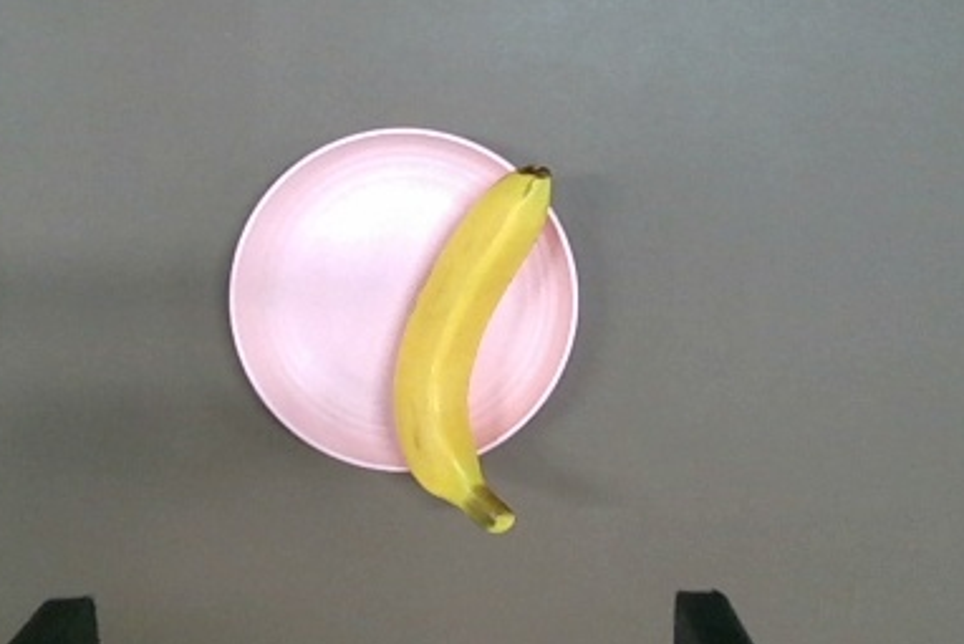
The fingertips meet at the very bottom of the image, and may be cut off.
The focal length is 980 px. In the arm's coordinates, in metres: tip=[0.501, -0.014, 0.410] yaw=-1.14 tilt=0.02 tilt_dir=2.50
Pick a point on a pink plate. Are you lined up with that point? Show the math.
Pink plate: pixel (341, 241)
Going straight down, the gripper lands at: (437, 283)
Offset right in the image ≈ -0.055 m
Offset up in the image ≈ 0.021 m
Image right, in the arm's axes = (cos(yaw), sin(yaw)) = (cos(-1.14), sin(-1.14)) = (0.418, -0.909)
Image up, in the arm's axes = (-sin(yaw), cos(yaw)) = (0.909, 0.418)
Move = offset right * image right + offset up * image up = -0.055 * (0.418, -0.909) + 0.021 * (0.909, 0.418) = (-0.004, 0.059) m
Target = tip + move = (0.501, -0.014) + (-0.004, 0.059) = (0.497, 0.045) m
Length of the move = sqrt((-0.004)^2 + 0.059^2) = 0.059 m
Lined up (within 0.02 m)? 0.059 >= 0.02, so no
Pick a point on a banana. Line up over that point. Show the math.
Banana: pixel (478, 266)
Going straight down, the gripper lands at: (437, 283)
Offset right in the image ≈ 0.023 m
Offset up in the image ≈ 0.011 m
Image right, in the arm's axes = (cos(yaw), sin(yaw)) = (cos(-1.14), sin(-1.14)) = (0.418, -0.909)
Image up, in the arm's axes = (-sin(yaw), cos(yaw)) = (0.909, 0.418)
Move = offset right * image right + offset up * image up = 0.023 * (0.418, -0.909) + 0.011 * (0.909, 0.418) = (0.020, -0.016) m
Target = tip + move = (0.501, -0.014) + (0.020, -0.016) = (0.521, -0.030) m
Length of the move = sqrt(0.020^2 + (-0.016)^2) = 0.026 m
Lined up before moving (within 0.02 m)? 0.026 >= 0.02, so no
